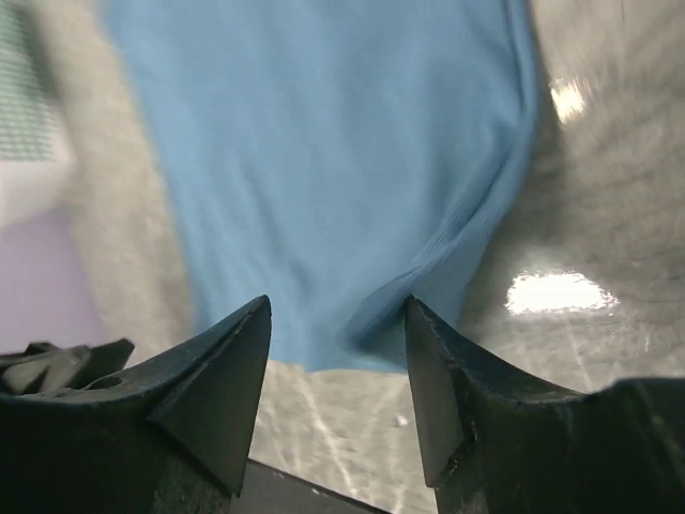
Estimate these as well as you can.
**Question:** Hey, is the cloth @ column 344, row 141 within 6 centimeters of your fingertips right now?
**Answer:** nope

